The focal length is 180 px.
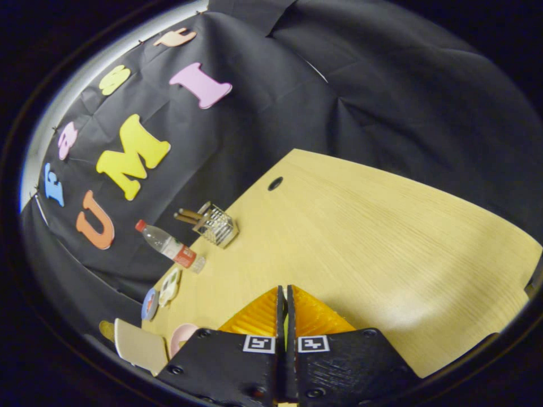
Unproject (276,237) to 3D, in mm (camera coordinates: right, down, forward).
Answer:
(9, 71, 333)

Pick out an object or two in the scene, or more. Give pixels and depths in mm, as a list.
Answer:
- light wooden table [378,237]: 183 mm

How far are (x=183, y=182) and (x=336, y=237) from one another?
0.710m

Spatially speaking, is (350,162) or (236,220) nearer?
(350,162)

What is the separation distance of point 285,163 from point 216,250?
0.381 metres

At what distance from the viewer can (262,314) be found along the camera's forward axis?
0.306 ft

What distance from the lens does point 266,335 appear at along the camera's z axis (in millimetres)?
70

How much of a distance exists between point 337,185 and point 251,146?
1.773 ft

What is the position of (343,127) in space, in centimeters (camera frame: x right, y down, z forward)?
(32.0, -40.6, 72.2)

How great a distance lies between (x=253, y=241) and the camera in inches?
15.01

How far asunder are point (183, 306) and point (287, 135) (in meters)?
0.830

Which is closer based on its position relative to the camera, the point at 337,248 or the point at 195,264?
the point at 337,248

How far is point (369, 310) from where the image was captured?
0.128 m

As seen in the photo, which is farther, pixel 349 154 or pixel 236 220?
pixel 349 154

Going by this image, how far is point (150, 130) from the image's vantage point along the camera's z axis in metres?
0.615

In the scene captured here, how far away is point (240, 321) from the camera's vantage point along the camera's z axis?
8.4 centimetres

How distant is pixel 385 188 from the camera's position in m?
0.225

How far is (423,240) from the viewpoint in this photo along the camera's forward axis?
13.5cm
